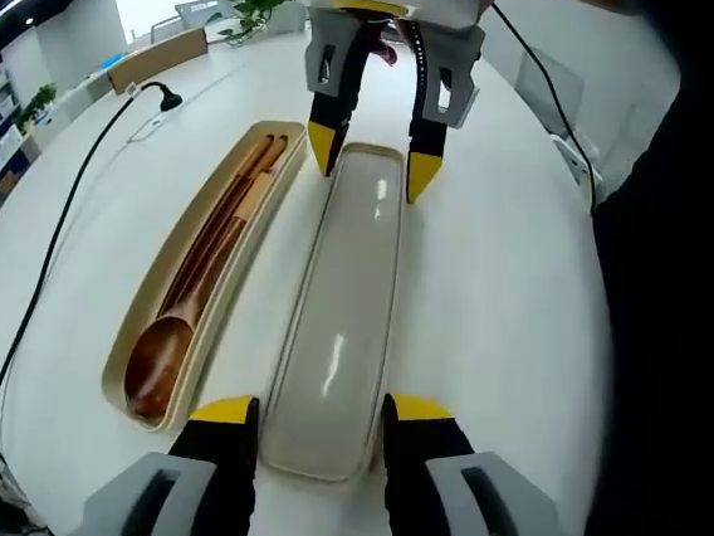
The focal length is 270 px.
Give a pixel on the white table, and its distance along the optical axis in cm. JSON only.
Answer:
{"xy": [504, 286], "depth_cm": 16.1}

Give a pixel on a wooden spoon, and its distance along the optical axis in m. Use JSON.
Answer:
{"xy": [176, 342], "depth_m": 0.107}

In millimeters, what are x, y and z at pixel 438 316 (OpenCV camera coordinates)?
(47, 27, 146)

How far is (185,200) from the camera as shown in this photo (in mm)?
175

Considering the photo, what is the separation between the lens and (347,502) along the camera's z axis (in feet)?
0.300

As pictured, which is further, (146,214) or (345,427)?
(146,214)

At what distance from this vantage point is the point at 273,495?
89 millimetres

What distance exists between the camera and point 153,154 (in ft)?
0.684

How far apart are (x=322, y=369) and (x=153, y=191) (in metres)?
0.209

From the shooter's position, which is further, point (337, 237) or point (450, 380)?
point (337, 237)

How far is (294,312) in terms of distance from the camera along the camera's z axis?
139 mm

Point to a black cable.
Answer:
[59,233]

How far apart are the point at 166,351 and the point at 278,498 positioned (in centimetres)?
9.3

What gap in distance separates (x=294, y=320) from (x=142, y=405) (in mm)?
95

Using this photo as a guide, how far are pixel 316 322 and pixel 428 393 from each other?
71 mm

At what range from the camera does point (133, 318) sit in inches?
4.08

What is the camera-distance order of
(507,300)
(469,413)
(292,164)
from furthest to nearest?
(292,164), (507,300), (469,413)

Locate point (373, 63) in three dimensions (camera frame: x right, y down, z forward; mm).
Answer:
(42, -367, 376)

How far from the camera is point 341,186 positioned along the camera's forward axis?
18.8 centimetres

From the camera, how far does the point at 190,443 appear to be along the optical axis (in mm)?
58
